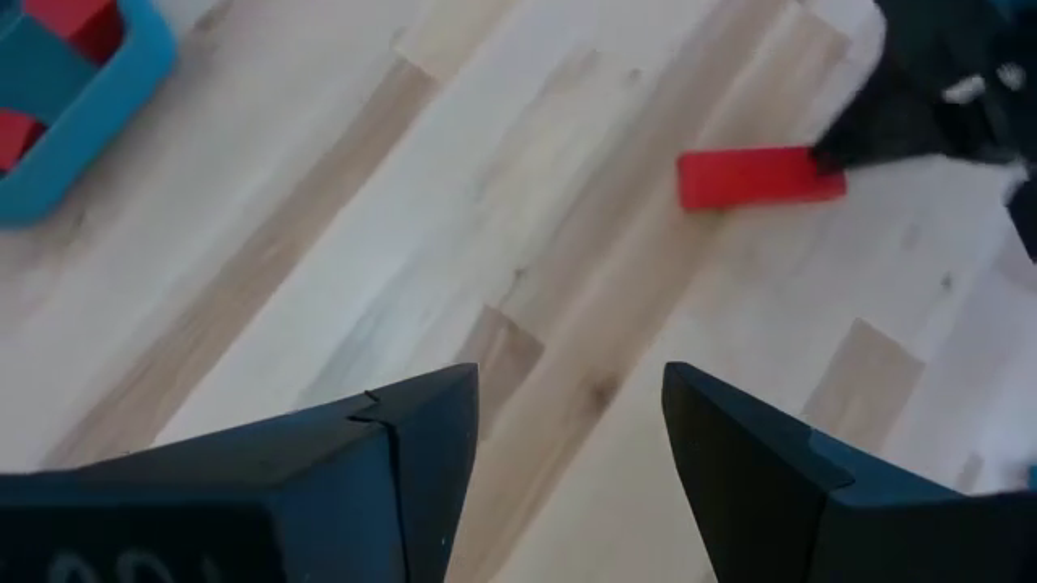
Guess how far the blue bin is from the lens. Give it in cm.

24.1cm

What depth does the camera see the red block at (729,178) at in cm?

28.5cm

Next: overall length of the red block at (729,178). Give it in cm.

9.1cm

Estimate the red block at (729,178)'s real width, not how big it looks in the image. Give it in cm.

3.0cm

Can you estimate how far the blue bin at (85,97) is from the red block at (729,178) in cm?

32.0cm

